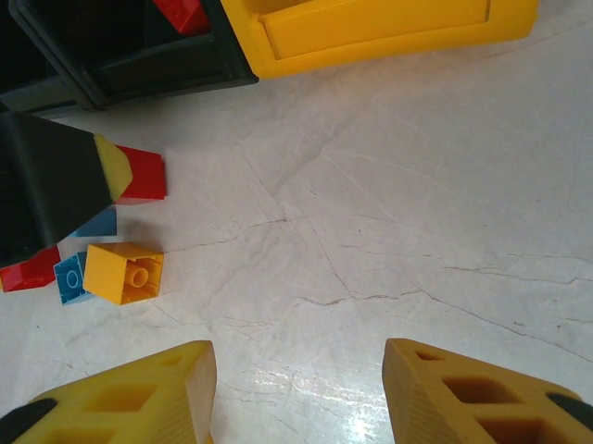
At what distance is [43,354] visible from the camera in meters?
0.322

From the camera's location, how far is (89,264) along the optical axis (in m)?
0.243

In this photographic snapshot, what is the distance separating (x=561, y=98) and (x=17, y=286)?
0.373 metres

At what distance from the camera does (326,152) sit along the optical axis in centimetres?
20.0

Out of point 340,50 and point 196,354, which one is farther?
point 340,50

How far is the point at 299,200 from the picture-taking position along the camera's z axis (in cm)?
20.7

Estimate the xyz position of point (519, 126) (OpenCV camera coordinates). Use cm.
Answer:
(10.0, -4.3, 15.9)

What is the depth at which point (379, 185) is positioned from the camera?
0.187 meters

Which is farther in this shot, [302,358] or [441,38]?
[302,358]

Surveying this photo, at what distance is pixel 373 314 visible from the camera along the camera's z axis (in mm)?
188

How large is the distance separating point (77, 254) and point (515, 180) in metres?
0.277

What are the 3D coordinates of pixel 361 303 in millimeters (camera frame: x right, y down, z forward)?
(37, 42, 191)

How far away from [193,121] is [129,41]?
74 mm

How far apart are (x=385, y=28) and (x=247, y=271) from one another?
0.486 ft

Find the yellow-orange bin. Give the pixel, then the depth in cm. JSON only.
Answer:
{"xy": [371, 37], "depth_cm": 15.4}

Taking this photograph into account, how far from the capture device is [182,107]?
0.811 feet

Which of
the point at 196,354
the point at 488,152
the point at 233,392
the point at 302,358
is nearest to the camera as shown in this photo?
the point at 196,354

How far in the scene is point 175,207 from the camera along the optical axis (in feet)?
0.820
